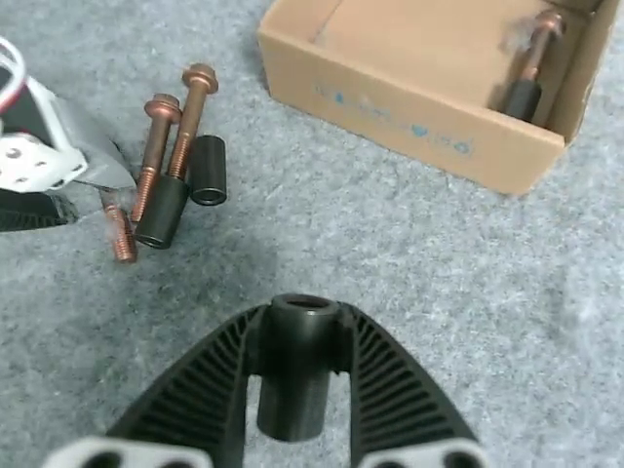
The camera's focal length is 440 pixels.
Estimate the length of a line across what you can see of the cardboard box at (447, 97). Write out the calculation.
True size ~ 15.6 cm
Opposite edges: (273, 97), (587, 97)
Apparent size = 587 - 273 = 314 px
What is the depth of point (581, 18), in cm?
27.0
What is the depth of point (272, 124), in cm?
24.8
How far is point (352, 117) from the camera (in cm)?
23.2
